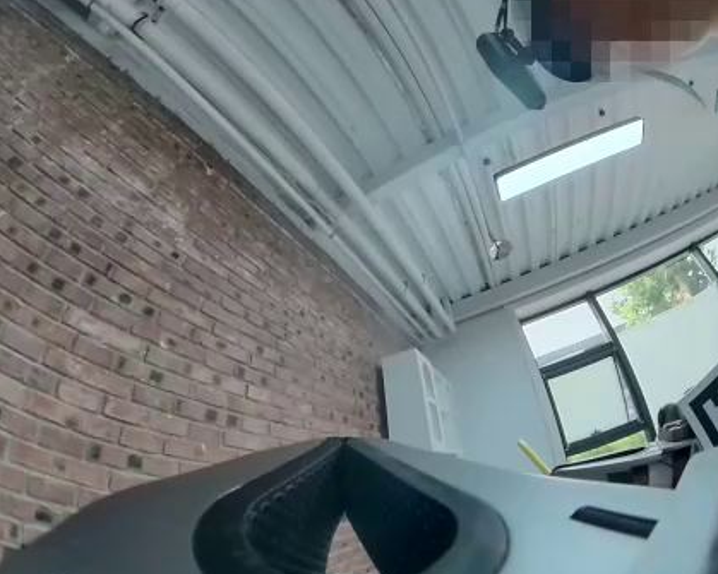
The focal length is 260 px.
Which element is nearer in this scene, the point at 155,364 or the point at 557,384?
the point at 155,364

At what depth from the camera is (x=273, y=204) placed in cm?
145.5

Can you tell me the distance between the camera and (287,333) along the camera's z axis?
3.687 ft

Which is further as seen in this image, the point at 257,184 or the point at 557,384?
the point at 557,384

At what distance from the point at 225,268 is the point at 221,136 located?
74.6 centimetres

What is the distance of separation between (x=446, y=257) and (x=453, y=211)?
1.742ft

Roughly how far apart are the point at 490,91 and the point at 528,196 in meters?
0.956

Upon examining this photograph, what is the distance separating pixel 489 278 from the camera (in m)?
2.720

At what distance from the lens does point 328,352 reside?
1.346 metres

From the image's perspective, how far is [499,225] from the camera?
7.060 feet

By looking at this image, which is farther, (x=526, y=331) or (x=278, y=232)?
(x=526, y=331)

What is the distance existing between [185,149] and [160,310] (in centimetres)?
80.0

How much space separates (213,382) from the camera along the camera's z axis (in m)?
0.720

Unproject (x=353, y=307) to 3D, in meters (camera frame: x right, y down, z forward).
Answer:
(-0.037, 0.147, 1.834)

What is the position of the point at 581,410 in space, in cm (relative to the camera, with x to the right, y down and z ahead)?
(245.2, 128.6, 212.8)

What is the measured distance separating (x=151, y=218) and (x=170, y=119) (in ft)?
2.076

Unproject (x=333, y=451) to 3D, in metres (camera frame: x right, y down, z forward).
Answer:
(-0.011, 0.069, 0.095)

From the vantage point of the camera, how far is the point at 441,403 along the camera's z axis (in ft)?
5.706

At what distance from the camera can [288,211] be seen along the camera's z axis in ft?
5.182

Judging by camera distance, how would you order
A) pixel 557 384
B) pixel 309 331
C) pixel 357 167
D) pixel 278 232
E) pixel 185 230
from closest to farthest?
pixel 185 230 → pixel 309 331 → pixel 278 232 → pixel 357 167 → pixel 557 384

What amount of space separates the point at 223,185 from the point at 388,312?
1.780 metres

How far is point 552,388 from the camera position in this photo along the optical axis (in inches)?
94.79

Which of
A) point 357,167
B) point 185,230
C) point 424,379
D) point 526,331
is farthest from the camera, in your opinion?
point 526,331
